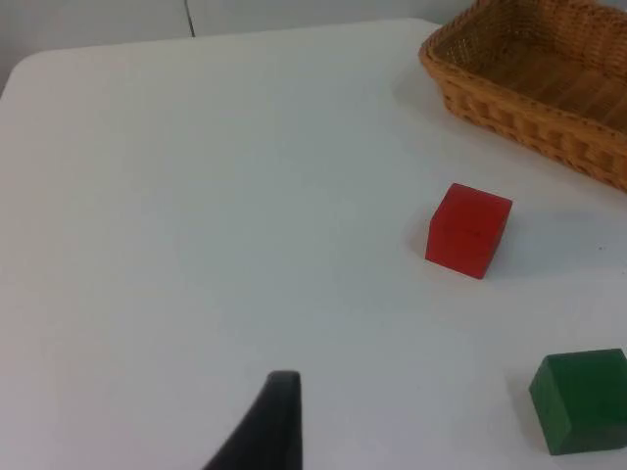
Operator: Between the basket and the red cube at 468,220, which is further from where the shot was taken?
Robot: basket
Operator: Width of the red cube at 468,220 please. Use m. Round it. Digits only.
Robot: 0.05
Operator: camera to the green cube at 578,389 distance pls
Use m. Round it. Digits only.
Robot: 0.37
